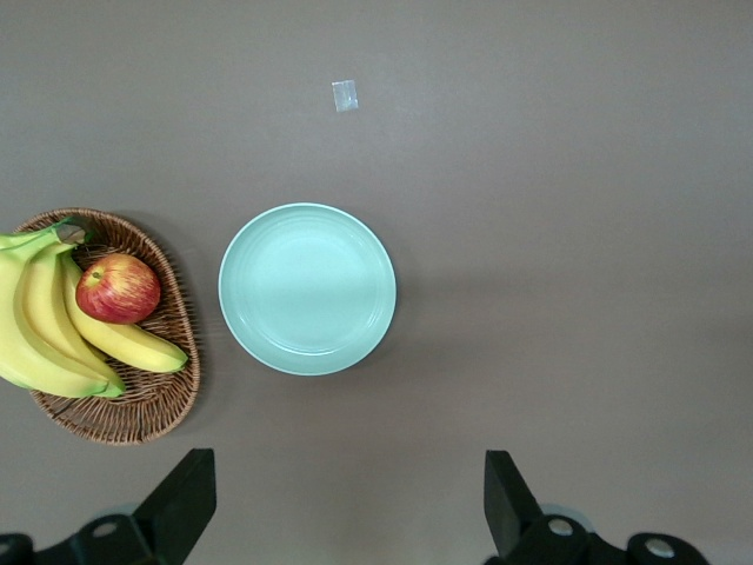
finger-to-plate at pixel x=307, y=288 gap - 37.8cm.
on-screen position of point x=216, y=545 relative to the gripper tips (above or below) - Below.
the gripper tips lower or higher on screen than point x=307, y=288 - Lower.
